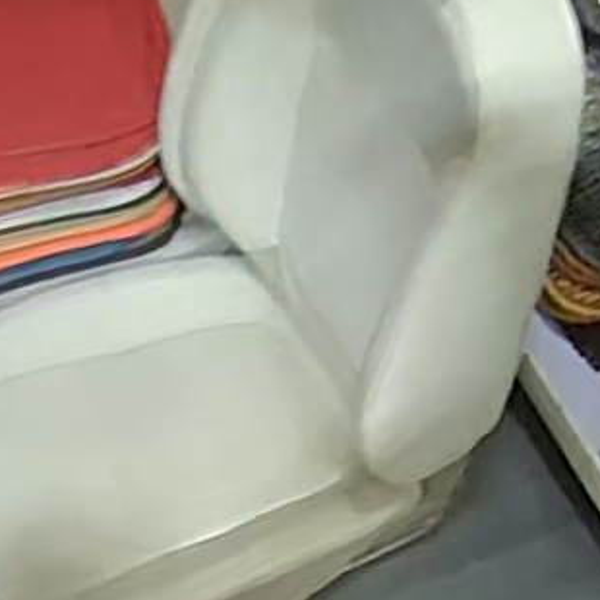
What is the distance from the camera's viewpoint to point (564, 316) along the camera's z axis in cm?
143.6

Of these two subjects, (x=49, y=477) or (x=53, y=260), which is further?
(x=53, y=260)

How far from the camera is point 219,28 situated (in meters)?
1.361

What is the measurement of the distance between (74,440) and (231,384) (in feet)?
0.613

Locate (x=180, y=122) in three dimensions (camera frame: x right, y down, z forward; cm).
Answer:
(-14.6, -21.8, 143.5)

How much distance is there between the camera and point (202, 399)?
1.370 m

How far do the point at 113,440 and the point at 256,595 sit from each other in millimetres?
238

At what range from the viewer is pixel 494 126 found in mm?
992

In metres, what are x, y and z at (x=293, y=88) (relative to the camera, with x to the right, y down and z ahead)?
(-0.008, -0.248, 1.355)

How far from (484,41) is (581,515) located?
0.632 metres

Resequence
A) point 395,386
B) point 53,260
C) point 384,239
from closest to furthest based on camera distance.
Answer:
point 395,386 → point 384,239 → point 53,260

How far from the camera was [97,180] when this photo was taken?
156.3 centimetres

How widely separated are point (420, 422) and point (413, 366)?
0.073 meters

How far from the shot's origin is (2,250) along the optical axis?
1.565 meters

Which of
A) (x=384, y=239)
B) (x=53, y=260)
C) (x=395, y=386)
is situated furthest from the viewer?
(x=53, y=260)

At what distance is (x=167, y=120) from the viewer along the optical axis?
4.711ft

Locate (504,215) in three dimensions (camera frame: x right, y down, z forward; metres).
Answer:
(0.185, -0.076, 1.043)

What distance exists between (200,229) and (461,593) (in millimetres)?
604

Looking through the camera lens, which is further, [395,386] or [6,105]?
[6,105]

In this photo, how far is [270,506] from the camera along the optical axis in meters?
1.361

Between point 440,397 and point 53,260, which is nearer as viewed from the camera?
point 440,397

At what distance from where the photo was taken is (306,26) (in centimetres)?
129.6

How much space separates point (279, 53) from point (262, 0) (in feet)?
0.206
